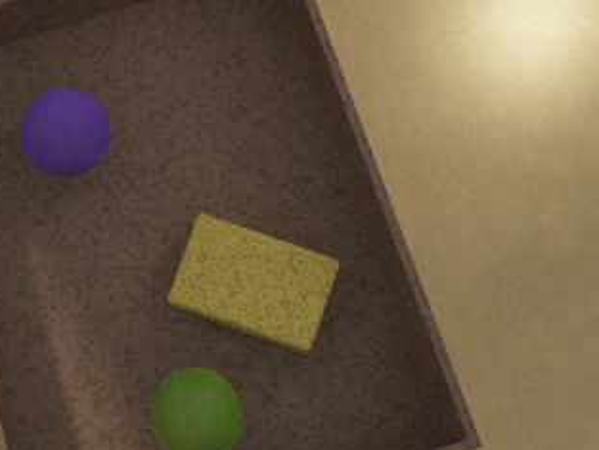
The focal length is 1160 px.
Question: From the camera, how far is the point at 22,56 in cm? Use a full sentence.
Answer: The distance between the lens and the point at 22,56 is 88.3 cm.

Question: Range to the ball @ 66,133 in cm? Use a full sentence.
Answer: The distance between the lens and the ball @ 66,133 is 80.5 cm.

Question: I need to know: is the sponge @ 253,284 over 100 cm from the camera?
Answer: no

